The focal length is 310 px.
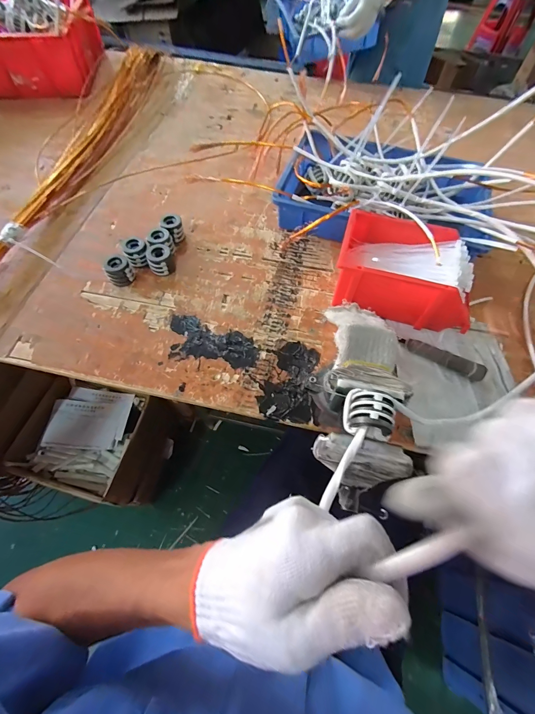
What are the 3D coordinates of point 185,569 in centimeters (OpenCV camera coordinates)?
(-6.1, 15.8, 23.3)

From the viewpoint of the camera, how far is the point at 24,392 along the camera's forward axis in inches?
34.24

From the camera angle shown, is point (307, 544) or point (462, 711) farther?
point (462, 711)

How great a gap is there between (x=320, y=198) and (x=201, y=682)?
2.572 feet

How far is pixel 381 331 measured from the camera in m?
0.448

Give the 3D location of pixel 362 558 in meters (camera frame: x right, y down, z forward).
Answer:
(0.053, 0.113, 0.175)

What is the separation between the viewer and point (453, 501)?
159 mm

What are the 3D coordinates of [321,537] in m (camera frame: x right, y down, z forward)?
(0.031, 0.104, 0.181)

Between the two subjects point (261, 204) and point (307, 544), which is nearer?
point (307, 544)

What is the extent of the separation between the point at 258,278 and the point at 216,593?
21.72 inches

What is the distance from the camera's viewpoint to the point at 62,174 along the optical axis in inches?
30.38

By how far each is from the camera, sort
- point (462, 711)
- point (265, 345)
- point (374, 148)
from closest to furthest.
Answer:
1. point (265, 345)
2. point (374, 148)
3. point (462, 711)

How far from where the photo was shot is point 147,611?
0.734ft

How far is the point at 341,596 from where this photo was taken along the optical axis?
163 mm

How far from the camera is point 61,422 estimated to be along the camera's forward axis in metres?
0.966

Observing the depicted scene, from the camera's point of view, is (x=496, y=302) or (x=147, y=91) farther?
(x=147, y=91)

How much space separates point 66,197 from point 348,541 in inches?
35.94

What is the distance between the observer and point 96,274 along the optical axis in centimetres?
64.2

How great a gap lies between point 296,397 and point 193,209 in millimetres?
540

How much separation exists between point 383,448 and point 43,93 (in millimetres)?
1487

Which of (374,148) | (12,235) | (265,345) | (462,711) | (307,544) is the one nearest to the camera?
(307,544)

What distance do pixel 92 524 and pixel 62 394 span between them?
1.499ft

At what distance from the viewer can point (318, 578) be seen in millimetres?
172
